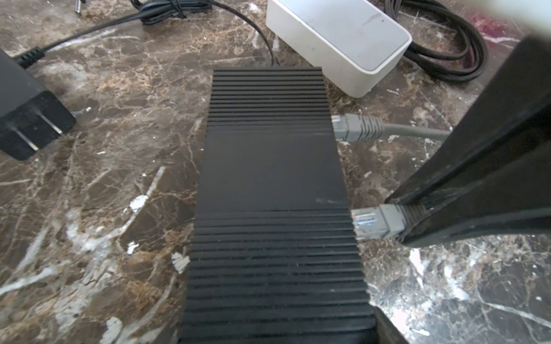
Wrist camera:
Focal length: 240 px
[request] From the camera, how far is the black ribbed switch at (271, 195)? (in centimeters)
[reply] 10.0
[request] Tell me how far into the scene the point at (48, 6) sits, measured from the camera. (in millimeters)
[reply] 186
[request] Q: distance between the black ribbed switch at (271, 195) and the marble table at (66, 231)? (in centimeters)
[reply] 10.9
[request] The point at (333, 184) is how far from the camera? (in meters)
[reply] 0.104
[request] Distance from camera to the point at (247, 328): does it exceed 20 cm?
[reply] no
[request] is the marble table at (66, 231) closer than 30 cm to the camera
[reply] yes
